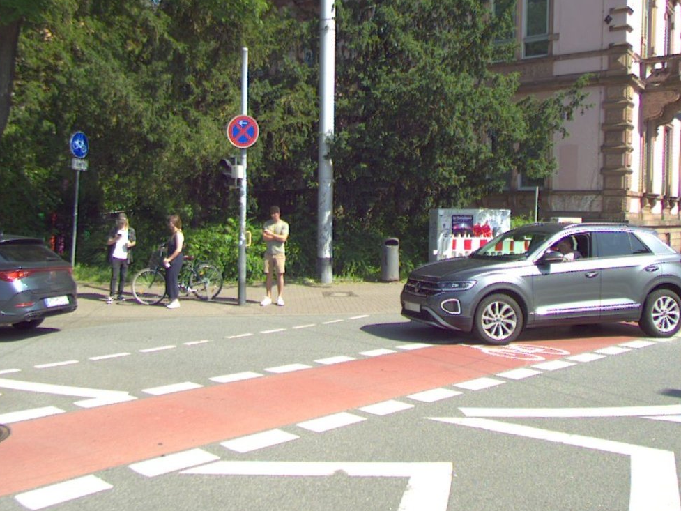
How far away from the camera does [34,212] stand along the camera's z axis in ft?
61.8

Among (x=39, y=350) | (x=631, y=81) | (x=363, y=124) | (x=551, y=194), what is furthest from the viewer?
(x=551, y=194)

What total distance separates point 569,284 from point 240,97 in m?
8.75

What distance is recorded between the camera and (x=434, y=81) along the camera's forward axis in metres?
13.6

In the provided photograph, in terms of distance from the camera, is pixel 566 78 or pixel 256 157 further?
pixel 566 78

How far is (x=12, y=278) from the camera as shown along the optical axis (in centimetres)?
878

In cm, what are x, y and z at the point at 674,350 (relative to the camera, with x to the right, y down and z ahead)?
(409, 111, 887)

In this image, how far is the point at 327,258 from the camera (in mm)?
16107

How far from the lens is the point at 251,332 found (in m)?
10.2

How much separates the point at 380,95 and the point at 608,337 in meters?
7.63

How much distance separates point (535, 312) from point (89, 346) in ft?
19.0

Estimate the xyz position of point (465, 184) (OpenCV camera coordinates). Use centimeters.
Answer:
(326, -180, 1833)

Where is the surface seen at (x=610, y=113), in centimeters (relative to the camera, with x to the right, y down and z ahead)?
(769, -390, 2018)

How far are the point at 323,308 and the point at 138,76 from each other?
660cm

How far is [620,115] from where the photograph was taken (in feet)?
65.7

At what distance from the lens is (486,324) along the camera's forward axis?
8965mm

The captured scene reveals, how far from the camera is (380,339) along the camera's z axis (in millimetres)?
9504

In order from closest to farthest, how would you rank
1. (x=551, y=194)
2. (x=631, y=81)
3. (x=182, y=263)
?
(x=182, y=263) → (x=631, y=81) → (x=551, y=194)

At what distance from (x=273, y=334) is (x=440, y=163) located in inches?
293

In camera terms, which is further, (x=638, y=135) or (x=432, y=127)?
(x=638, y=135)

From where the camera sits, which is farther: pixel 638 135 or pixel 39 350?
pixel 638 135

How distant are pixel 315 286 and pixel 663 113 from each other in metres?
12.5

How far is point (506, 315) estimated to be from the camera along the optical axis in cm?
907
